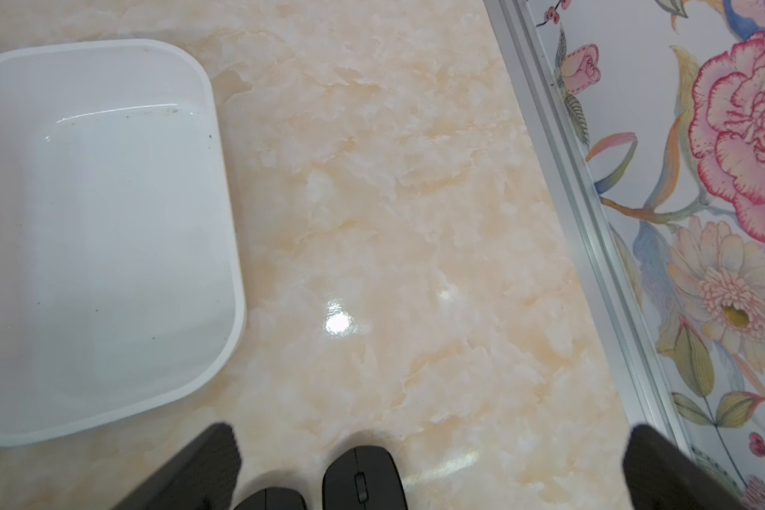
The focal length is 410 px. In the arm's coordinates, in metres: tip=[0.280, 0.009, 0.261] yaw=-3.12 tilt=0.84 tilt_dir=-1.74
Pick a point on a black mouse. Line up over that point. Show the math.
Black mouse: at (366, 507)
Where the gripper would land: (369, 404)
Error right in the image ≈ 0.001 m
Error up in the image ≈ -0.061 m
Image right, in the arm's axes = (cos(yaw), sin(yaw)) = (cos(-3.12), sin(-3.12)) = (-1.000, -0.022)
Image up, in the arm's axes = (-sin(yaw), cos(yaw)) = (0.022, -1.000)
Move = error right × image right + error up × image up = 0.001 × (-1.000, -0.022) + (-0.061) × (0.022, -1.000) = (-0.002, 0.061) m
Target = tip + move = (0.280, 0.009) + (-0.002, 0.061) = (0.278, 0.070) m
Length of the move = √((-0.002)² + 0.061²) = 0.061 m
Lined up already (within 0.02 m)? 0.061 ≥ 0.02, so no
